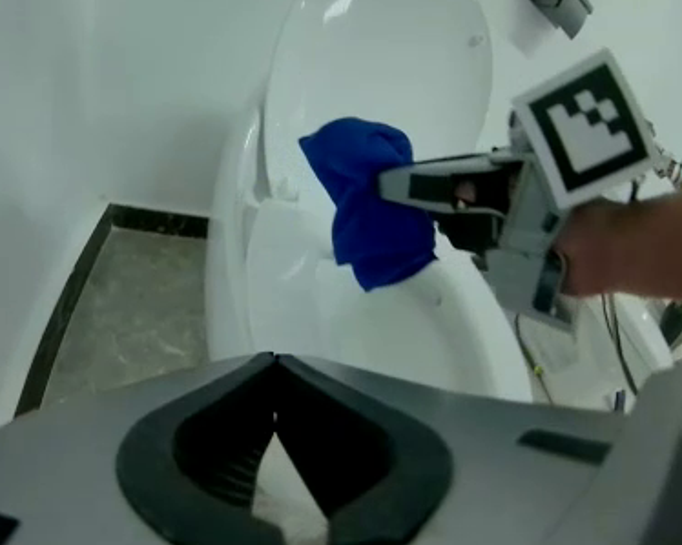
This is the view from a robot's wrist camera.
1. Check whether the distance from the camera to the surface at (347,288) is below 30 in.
Yes.
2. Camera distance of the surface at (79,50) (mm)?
276
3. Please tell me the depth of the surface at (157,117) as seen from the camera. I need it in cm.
47.8
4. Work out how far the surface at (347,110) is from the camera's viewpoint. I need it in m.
0.356
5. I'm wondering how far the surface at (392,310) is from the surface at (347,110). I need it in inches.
13.4
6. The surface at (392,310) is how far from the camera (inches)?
19.9
